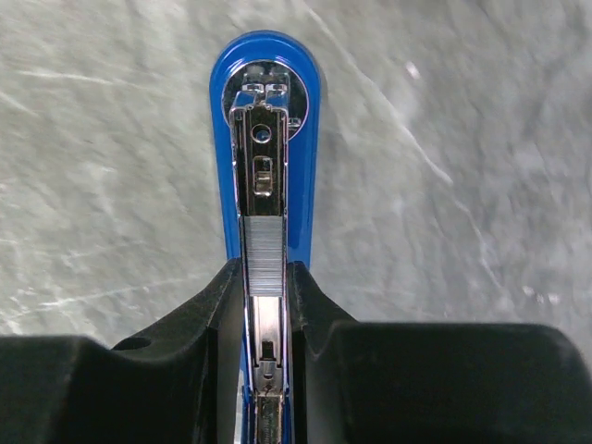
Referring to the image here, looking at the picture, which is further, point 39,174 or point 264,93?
point 39,174

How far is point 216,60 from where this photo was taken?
0.412 ft

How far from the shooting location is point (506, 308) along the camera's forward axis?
0.19 metres

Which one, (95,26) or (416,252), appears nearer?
(95,26)

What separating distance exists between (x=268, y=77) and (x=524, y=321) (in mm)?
167

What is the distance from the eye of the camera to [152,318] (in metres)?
0.19

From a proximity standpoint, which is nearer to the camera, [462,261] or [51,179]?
[51,179]

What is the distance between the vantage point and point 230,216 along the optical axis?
14.9 cm

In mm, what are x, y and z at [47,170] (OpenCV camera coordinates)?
(-95, -20, 150)

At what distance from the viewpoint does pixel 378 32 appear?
129mm

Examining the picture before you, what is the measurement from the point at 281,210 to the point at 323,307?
0.135 ft

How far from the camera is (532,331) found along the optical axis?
1.39 inches

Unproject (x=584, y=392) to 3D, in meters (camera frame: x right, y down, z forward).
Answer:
(0.023, 0.014, 0.032)

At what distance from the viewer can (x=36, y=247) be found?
0.17m

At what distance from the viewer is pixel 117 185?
15.4 cm

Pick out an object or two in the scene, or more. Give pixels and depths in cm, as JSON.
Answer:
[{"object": "ribbed silver staple strip", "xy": [264, 252], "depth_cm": 13.6}, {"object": "stapler", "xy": [262, 82], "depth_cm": 12.2}]

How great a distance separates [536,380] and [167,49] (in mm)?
134

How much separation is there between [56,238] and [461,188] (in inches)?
6.55
